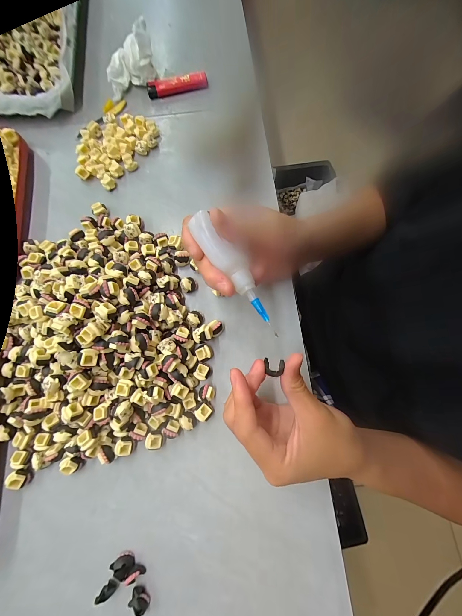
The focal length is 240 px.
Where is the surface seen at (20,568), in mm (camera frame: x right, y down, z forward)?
(-185, 229, 208)

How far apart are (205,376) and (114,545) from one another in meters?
0.17

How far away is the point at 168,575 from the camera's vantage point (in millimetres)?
204

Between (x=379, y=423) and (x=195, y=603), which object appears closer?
(x=195, y=603)

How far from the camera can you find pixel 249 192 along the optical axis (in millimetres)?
310

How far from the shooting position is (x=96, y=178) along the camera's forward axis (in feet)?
0.94

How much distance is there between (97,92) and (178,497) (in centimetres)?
51.4

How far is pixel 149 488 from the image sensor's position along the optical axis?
220 mm

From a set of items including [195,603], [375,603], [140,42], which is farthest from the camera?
[375,603]

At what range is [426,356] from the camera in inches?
8.95

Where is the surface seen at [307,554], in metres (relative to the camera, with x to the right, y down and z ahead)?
(0.067, 0.216, 0.207)

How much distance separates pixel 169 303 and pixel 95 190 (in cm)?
17.9

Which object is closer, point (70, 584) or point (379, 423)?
point (70, 584)

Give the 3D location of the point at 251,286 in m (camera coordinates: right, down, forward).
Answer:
(0.014, -0.015, 0.168)

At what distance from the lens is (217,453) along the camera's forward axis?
22.7 cm

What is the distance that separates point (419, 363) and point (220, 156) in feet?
1.06

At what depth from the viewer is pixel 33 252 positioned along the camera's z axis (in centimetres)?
25.9

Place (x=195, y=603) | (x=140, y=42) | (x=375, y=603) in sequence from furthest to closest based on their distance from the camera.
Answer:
(x=375, y=603) > (x=140, y=42) > (x=195, y=603)

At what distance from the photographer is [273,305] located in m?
0.26

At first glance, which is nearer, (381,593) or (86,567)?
(86,567)

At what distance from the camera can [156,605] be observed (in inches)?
7.82

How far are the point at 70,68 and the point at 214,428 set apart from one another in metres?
0.47

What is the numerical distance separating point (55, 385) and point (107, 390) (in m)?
0.04
